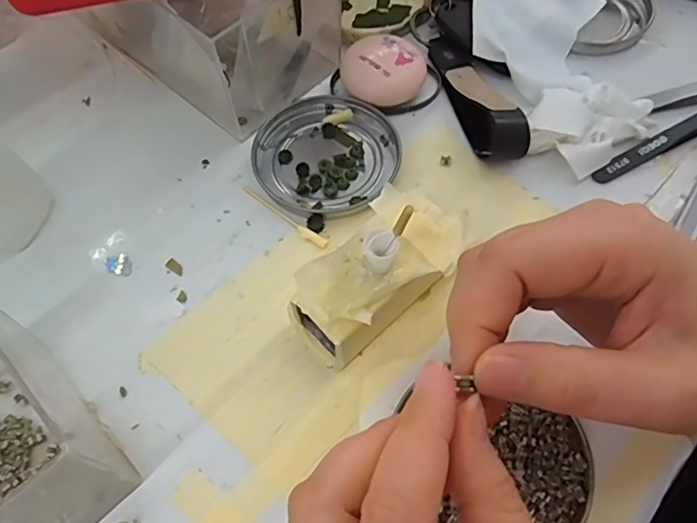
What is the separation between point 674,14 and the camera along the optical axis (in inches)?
14.08

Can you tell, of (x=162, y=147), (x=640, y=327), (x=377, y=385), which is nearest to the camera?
(x=640, y=327)

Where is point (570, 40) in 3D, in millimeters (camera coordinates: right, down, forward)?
(136, -135, 332)

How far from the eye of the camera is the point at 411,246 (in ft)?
0.777

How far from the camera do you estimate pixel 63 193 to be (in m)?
0.297

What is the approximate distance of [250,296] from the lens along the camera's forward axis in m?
0.264

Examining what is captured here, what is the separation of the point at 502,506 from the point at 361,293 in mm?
103

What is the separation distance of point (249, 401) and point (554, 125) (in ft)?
0.681

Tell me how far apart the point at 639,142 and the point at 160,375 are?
10.87 inches

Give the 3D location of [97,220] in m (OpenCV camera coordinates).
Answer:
(-0.134, -0.022, 0.288)

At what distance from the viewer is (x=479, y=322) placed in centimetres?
15.9

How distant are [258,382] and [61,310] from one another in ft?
0.343

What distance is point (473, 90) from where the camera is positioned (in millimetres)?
312

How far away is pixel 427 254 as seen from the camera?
0.235 meters

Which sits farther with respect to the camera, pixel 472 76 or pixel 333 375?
pixel 472 76

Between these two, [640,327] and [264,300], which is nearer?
[640,327]

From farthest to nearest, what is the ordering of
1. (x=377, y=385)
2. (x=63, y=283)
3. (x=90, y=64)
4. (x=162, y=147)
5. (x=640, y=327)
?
(x=90, y=64), (x=162, y=147), (x=63, y=283), (x=377, y=385), (x=640, y=327)

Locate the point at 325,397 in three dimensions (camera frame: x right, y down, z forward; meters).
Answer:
(-0.010, 0.060, 0.240)

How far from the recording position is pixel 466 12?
0.331 m

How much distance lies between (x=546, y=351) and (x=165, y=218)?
20.7 cm

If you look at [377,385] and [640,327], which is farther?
[377,385]

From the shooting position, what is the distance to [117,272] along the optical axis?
27.3cm
